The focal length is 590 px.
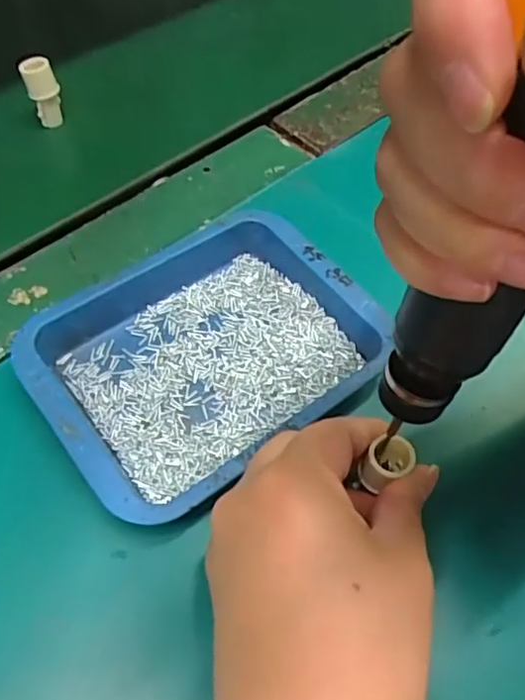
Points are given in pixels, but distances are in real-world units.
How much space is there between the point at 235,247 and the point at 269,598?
0.660ft

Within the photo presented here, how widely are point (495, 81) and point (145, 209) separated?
0.27 metres

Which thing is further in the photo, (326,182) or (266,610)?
(326,182)

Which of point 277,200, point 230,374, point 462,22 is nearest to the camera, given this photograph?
point 462,22

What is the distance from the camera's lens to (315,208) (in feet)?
1.20

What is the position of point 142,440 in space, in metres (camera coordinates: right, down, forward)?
(-0.055, 0.041, 0.269)

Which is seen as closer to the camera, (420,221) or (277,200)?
(420,221)

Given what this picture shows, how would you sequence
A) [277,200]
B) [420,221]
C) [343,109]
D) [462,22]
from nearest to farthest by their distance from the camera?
[462,22], [420,221], [277,200], [343,109]

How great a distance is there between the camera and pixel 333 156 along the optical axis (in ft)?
1.26

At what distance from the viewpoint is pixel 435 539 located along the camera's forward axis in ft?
0.86

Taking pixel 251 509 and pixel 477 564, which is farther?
pixel 477 564

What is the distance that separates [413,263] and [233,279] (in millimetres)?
178

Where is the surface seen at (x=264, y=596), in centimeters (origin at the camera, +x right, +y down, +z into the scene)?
(0.1, 7.3, 17.5)

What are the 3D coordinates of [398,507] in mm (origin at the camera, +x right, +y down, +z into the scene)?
(50, 58, 219)

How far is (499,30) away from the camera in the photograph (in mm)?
105

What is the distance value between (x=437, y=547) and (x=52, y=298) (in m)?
0.22

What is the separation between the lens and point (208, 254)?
1.054 feet

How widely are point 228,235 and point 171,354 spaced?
0.07 metres

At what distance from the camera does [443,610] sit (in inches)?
9.74

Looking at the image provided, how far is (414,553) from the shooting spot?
0.20m

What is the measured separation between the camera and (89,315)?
0.973ft

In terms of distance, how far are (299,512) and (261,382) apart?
11.0 cm

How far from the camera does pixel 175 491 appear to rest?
9.93 inches
